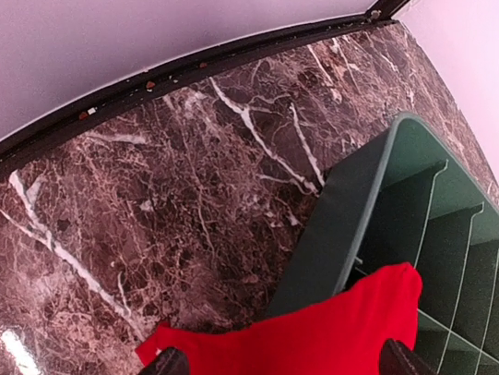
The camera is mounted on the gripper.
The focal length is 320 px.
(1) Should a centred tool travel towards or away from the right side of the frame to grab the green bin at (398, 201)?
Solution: Towards.
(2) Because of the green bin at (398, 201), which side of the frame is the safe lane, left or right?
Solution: Left.
